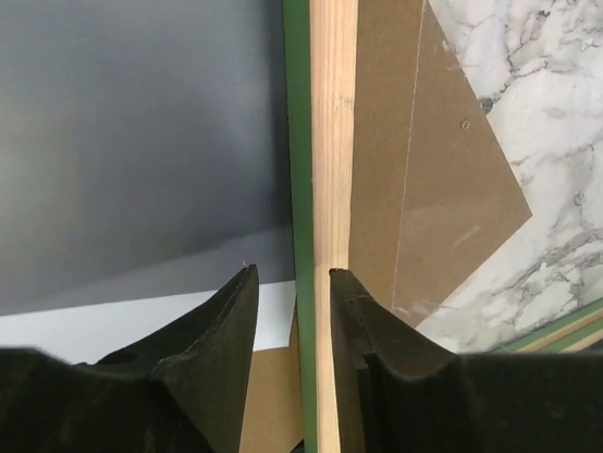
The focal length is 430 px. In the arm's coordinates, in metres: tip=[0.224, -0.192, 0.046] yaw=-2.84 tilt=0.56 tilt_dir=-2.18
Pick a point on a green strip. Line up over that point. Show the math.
Green strip: at (306, 291)
Going straight down, the gripper lands at: (266, 238)
Error right in the picture ≈ 0.013 m
Error up in the picture ≈ -0.025 m
Picture right, in the arm's axes = (cos(yaw), sin(yaw)) = (cos(-2.84), sin(-2.84)) = (-0.955, -0.297)
Picture up, in the arm's axes = (-sin(yaw), cos(yaw)) = (0.297, -0.955)
Move = error right * picture right + error up * picture up = 0.013 * (-0.955, -0.297) + (-0.025) * (0.297, -0.955) = (-0.020, 0.020) m
Goal = tip + move = (0.224, -0.192) + (-0.020, 0.020) = (0.204, -0.172) m
Distance to move = sqrt((-0.020)^2 + 0.020^2) = 0.028 m
Lined up already (within 0.02 m)? 0.028 >= 0.02, so no
